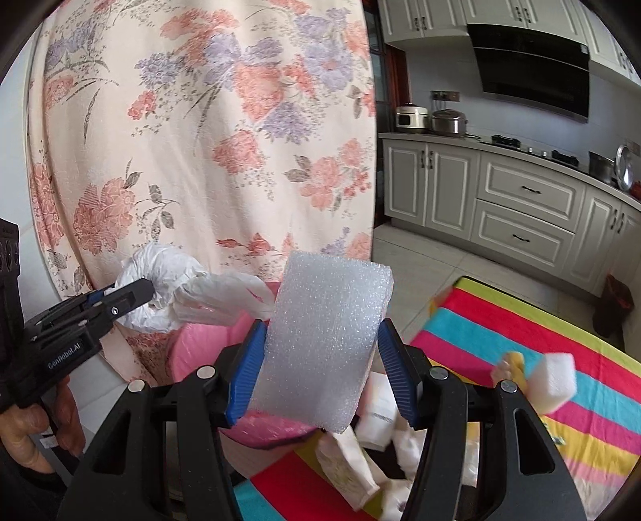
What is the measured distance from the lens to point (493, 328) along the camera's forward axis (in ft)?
1.085

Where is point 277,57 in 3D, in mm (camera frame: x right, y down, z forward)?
(-75, -354, 307)

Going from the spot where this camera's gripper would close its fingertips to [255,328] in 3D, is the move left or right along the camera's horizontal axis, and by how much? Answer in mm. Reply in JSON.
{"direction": "left", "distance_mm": 31}

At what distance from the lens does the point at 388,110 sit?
1.891m

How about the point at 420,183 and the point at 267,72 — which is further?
the point at 420,183

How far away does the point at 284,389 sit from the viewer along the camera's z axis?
0.106 m

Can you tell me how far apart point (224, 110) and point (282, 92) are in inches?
4.90

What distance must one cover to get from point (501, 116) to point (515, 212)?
33.72 inches

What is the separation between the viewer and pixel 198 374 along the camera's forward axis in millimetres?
72

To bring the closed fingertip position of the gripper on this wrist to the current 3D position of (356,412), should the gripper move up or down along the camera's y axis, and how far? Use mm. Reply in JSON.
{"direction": "down", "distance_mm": 150}

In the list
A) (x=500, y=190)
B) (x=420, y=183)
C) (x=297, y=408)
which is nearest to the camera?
(x=297, y=408)

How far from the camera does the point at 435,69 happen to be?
4.846 feet

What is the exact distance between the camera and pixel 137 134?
23.3 cm

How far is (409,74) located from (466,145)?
1102mm

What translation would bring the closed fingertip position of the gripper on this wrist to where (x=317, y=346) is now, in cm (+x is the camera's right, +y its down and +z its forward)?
(-0.3, 0.0, -2.3)

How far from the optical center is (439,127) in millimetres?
1487

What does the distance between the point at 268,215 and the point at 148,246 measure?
0.252m

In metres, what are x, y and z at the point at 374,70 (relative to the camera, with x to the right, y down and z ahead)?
(0.463, -1.689, 1.627)

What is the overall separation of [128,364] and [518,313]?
0.670m

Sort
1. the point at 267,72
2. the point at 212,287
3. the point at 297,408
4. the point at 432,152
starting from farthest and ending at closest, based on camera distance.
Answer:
the point at 432,152 > the point at 267,72 > the point at 212,287 > the point at 297,408

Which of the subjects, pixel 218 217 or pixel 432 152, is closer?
pixel 218 217

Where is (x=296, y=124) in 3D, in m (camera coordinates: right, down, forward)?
(-0.045, -0.251, 0.389)

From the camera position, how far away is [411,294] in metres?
1.347

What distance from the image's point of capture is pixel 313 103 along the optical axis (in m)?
0.394

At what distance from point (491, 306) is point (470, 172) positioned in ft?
4.371

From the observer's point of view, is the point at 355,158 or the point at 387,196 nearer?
the point at 355,158

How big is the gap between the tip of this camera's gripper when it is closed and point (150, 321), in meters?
0.137
